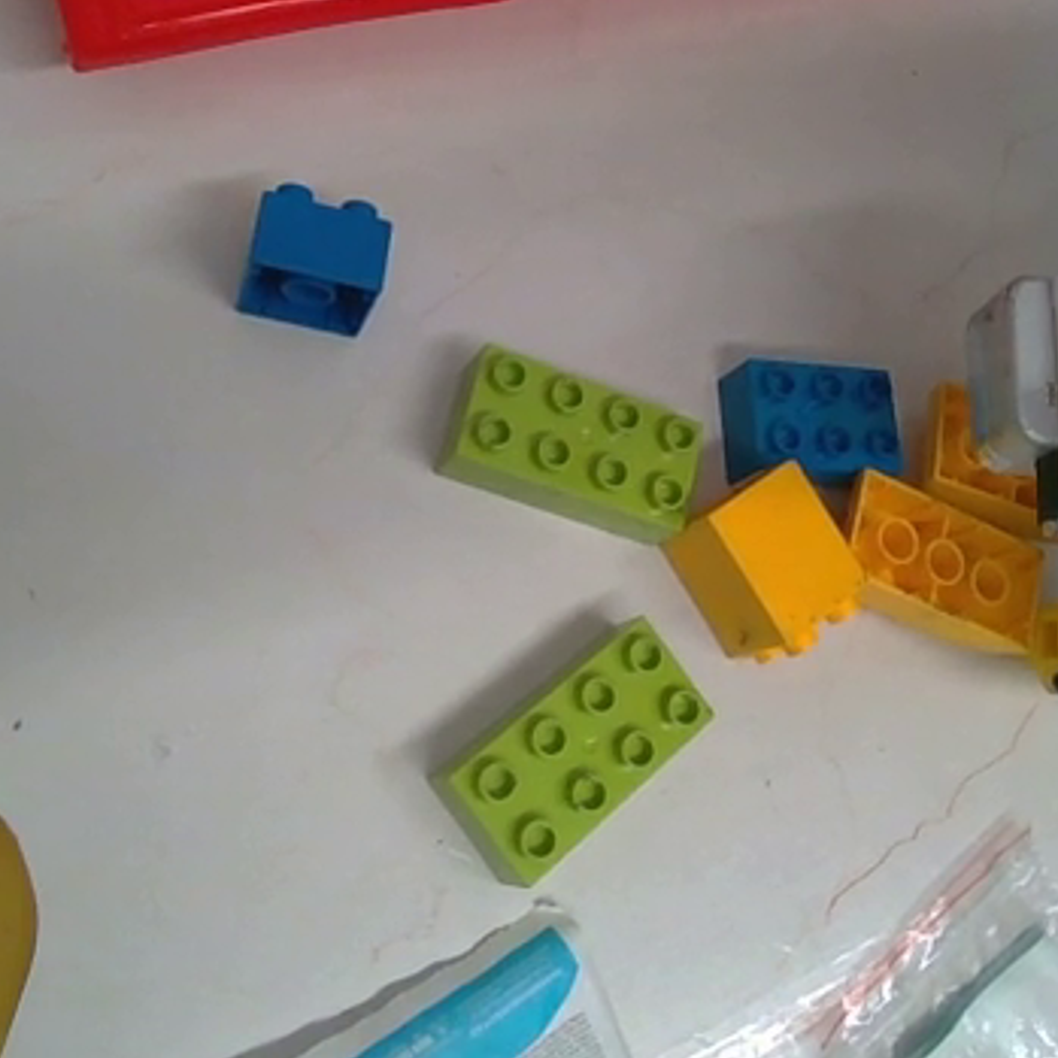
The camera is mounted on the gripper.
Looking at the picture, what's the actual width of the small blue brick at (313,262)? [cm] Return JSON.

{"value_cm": 3.1}

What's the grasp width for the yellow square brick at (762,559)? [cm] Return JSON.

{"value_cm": 4.2}

